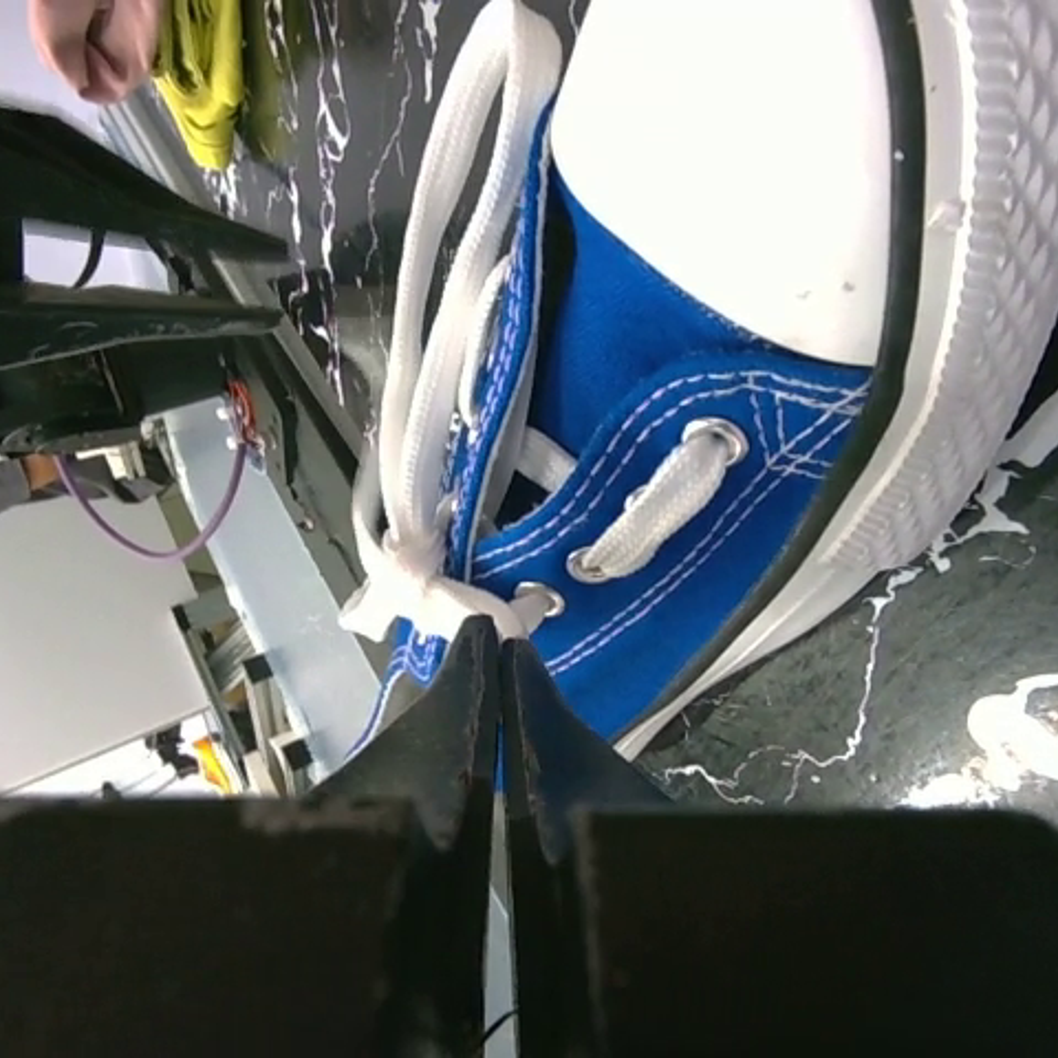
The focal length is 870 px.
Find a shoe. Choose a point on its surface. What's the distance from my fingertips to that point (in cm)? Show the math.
Where the fingertips would meet: at (501, 651), depth ~ 14.9 cm
Shoe: at (730, 375), depth ~ 11.7 cm
Forward = object depth - fingertip depth = 11.7 - 14.9 = -3.2 cm
Right of the fingertips ~ 3.1 cm
Down from the fingertips ~ -4.1 cm
Total distance = sqrt(forward**2 + right**2 + down**2) = sqrt((-3.2)**2 + 3.1**2 + (-4.1)**2) = 6.1 cm
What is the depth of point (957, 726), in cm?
15.7
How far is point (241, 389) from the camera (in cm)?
52.4
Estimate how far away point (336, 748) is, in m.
0.73
